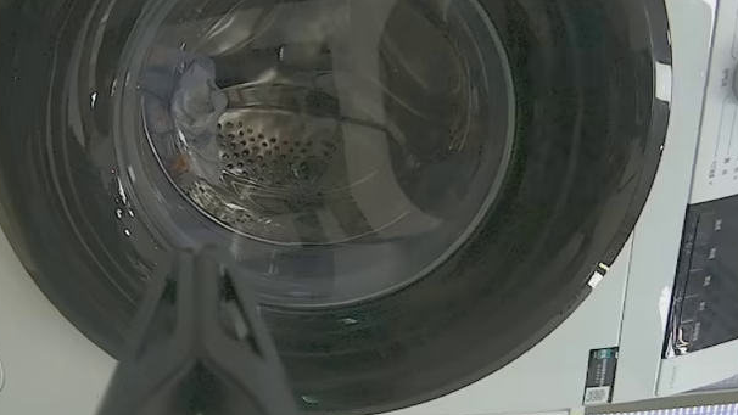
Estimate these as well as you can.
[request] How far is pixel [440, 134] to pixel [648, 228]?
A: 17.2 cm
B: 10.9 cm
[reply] A: 17.2 cm
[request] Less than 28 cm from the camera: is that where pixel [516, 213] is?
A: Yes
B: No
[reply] B: No
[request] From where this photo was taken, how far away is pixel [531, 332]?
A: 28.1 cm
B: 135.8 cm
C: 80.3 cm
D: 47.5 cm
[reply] D: 47.5 cm
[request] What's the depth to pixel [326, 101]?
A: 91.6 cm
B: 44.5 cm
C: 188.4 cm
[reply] B: 44.5 cm
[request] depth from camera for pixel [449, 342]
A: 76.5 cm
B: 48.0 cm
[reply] B: 48.0 cm
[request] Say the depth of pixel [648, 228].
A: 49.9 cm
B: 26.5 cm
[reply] A: 49.9 cm
